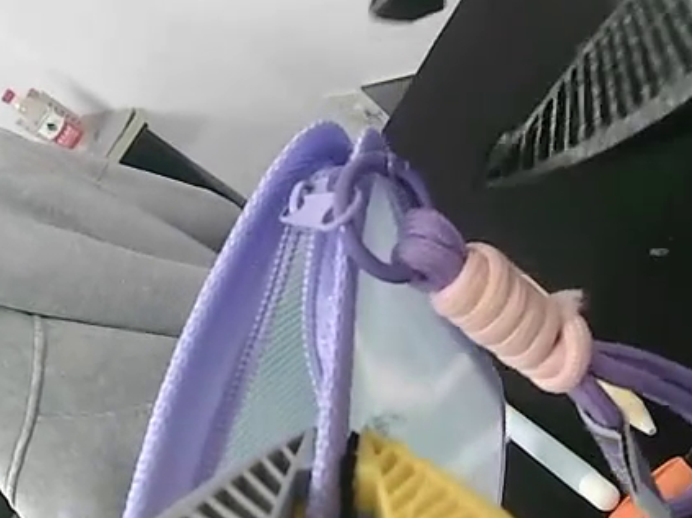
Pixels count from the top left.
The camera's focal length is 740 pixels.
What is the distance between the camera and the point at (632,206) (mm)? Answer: It's 390 mm away.
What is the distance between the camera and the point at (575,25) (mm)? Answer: It's 516 mm away.
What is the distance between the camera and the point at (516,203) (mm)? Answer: It's 466 mm away.
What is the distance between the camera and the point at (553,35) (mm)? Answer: It's 530 mm away.
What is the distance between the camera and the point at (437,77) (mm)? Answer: It's 631 mm away.
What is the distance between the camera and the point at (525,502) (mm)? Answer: It's 347 mm away.
